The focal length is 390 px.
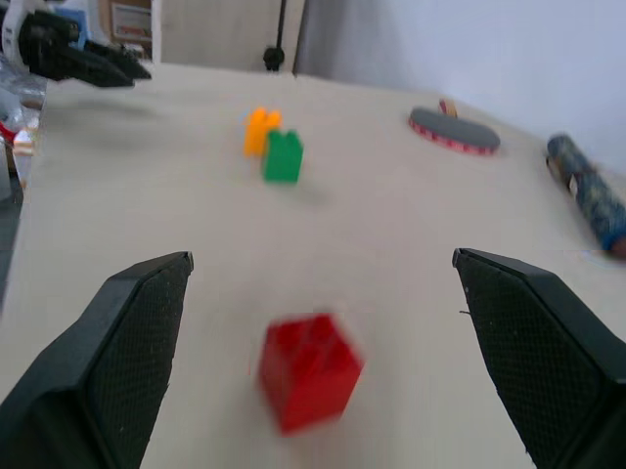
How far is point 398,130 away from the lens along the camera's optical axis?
0.579 meters

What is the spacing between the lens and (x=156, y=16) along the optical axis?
41.32 inches

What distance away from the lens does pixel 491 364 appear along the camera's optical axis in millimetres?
85

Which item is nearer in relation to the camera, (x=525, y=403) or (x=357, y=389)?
(x=525, y=403)

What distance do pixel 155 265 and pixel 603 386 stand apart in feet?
0.272

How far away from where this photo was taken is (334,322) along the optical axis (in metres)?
0.166

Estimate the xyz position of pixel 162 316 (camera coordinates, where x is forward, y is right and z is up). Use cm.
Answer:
(8.2, -3.1, -1.8)

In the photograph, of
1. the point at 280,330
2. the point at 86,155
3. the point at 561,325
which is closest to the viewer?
the point at 561,325

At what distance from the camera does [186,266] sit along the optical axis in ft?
0.314

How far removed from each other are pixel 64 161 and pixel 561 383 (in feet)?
1.176

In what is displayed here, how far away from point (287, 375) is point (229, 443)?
39mm

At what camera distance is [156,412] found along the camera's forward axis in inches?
2.99

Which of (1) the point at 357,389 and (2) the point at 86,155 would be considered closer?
(1) the point at 357,389

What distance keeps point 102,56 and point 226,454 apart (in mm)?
402

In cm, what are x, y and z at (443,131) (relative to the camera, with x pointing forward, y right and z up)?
(58.5, 20.7, 15.3)

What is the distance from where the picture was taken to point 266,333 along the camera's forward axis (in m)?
0.164

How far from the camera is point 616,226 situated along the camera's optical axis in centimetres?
36.2

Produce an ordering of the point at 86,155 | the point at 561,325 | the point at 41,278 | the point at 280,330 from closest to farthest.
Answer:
the point at 561,325 < the point at 280,330 < the point at 41,278 < the point at 86,155

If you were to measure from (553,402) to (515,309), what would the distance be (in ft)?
0.058

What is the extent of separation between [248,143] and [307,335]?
0.271 meters

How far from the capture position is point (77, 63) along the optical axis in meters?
0.369

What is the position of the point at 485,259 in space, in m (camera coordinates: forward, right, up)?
(0.089, 0.041, -0.006)
